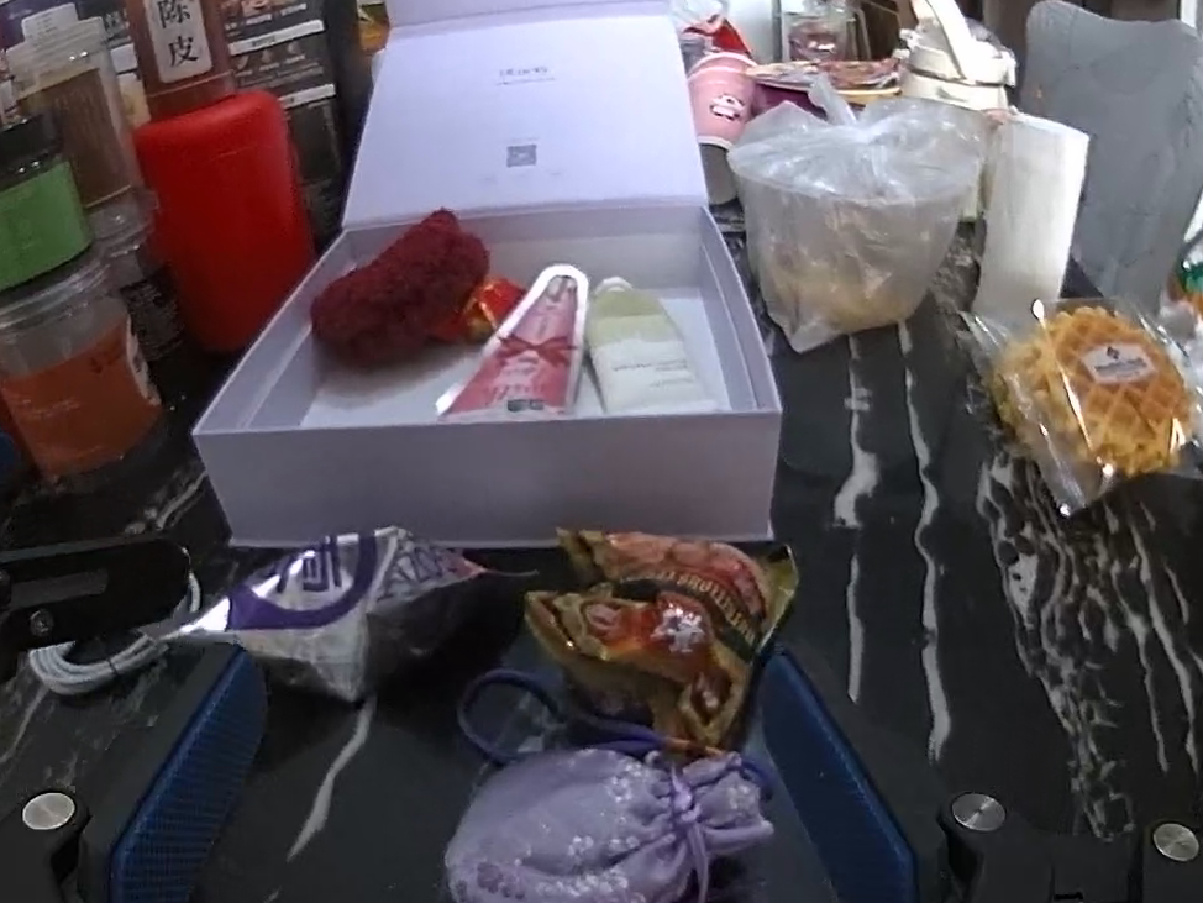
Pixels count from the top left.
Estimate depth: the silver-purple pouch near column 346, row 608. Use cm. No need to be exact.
The depth is 24cm.
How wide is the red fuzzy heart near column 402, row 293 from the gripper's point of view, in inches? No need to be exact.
The red fuzzy heart near column 402, row 293: about 2in.
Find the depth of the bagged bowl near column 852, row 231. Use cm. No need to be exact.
The camera is 35cm from the bagged bowl near column 852, row 231.
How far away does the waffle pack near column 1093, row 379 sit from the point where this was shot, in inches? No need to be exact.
About 10in.
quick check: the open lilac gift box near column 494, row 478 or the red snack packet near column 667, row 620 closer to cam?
The red snack packet, I think.
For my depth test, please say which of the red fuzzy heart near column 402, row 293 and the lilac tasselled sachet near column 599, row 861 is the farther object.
The red fuzzy heart is further away.
